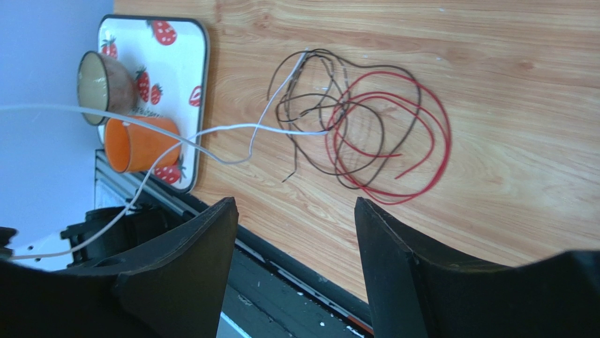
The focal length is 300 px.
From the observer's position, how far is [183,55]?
468 millimetres

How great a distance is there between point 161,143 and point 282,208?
0.227 meters

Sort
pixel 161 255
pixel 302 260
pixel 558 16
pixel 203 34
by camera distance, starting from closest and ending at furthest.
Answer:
pixel 161 255
pixel 558 16
pixel 302 260
pixel 203 34

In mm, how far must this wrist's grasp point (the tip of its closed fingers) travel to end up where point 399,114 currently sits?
183

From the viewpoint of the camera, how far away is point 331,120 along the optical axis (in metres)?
0.327

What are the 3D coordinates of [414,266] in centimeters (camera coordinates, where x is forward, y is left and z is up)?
(7.2, -2.8, -2.4)

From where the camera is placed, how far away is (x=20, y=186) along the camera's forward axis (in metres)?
0.626

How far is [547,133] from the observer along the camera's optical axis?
0.223m

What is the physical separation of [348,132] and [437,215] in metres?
0.119

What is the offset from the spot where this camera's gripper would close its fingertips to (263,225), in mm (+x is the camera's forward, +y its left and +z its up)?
(263, 44, -61)

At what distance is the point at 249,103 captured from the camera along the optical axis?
40.1 centimetres

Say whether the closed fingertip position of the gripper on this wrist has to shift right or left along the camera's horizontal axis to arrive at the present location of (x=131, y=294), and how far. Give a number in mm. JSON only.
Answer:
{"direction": "left", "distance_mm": 30}

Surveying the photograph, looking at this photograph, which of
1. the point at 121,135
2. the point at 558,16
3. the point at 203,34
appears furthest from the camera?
the point at 121,135

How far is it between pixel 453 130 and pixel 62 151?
0.765 m

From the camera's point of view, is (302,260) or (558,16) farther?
(302,260)

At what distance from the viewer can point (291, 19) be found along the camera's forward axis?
34.7 centimetres

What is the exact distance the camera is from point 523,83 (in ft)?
0.749

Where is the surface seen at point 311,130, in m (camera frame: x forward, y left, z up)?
(0.349, -0.017, 0.043)

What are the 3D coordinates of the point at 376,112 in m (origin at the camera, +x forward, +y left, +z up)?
(0.300, -0.080, 0.055)

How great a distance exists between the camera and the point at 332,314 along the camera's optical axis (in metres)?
0.358

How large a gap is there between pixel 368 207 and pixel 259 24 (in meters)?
0.328

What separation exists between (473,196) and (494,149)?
4.2 centimetres

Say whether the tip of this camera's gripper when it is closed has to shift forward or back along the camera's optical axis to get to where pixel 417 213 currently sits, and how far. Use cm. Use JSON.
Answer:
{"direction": "forward", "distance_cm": 13.7}

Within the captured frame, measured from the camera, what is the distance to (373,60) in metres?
0.296

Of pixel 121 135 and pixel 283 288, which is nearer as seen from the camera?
pixel 283 288

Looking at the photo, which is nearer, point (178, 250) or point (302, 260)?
point (178, 250)

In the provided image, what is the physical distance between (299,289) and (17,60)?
64.7cm
